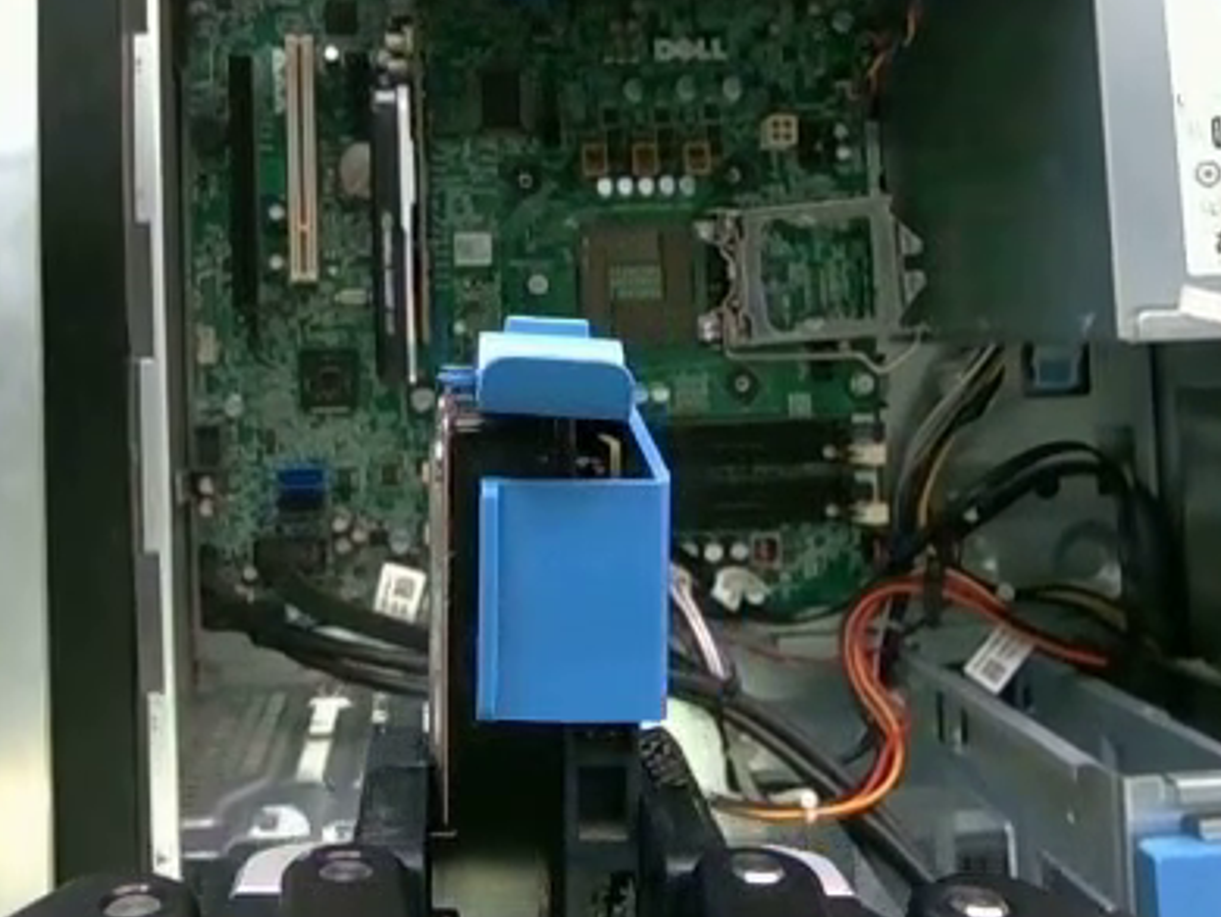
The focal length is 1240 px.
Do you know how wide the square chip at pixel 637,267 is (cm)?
4.1cm
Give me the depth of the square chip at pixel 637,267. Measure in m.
0.441m
